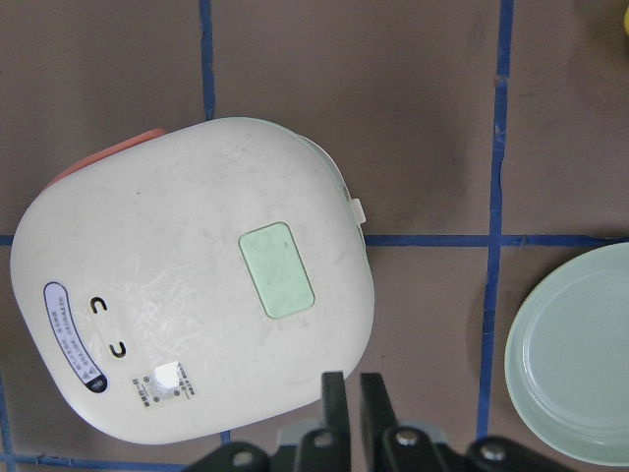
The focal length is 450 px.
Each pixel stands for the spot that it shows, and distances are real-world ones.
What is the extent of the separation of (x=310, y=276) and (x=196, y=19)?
274 mm

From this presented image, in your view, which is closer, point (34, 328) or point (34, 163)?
point (34, 328)

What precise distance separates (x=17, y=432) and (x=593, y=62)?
652 mm

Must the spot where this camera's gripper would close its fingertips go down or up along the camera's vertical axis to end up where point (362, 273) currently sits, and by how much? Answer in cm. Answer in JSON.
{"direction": "up", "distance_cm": 3.9}

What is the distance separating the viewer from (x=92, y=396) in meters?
0.243

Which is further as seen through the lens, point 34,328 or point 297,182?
point 34,328

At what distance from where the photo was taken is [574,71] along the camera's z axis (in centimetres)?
36.1

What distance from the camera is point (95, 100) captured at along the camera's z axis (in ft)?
1.316

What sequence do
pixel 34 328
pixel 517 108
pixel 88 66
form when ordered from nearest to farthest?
pixel 34 328, pixel 517 108, pixel 88 66

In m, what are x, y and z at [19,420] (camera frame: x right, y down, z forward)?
(-0.319, 0.198, 0.476)

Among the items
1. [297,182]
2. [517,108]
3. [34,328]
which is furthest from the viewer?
[517,108]

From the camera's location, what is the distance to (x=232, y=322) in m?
0.226

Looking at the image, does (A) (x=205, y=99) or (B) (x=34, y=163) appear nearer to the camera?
(A) (x=205, y=99)

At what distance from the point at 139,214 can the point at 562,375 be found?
377 mm

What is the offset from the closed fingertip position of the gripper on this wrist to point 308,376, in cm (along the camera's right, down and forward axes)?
(-1.7, 1.3, 7.3)

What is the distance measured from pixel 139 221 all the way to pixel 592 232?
0.357 m

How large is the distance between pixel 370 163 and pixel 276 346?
209mm

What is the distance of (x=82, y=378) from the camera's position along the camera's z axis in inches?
9.52

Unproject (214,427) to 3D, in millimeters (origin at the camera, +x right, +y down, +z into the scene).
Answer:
(-58, 106, 248)

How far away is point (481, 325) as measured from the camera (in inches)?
16.08

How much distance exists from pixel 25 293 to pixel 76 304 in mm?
30

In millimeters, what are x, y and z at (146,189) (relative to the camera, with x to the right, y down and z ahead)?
(-84, -21, 220)

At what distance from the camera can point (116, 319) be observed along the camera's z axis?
0.232 metres

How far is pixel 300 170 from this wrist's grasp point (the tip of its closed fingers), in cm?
11.0

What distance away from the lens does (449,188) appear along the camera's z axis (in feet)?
1.271

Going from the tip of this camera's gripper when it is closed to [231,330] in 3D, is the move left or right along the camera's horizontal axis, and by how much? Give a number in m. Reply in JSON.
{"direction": "left", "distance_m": 0.055}

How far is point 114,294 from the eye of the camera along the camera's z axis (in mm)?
229
